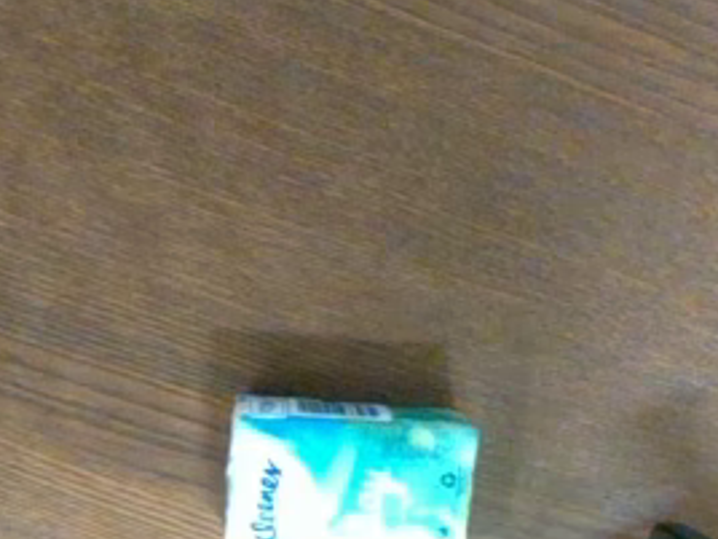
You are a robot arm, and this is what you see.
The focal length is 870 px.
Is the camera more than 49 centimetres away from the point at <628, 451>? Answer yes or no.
no
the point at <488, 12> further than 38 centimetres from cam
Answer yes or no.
no
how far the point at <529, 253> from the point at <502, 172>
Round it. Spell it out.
three centimetres
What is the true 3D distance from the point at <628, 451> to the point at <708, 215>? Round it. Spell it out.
eight centimetres
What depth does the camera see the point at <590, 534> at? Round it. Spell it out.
thirty-one centimetres
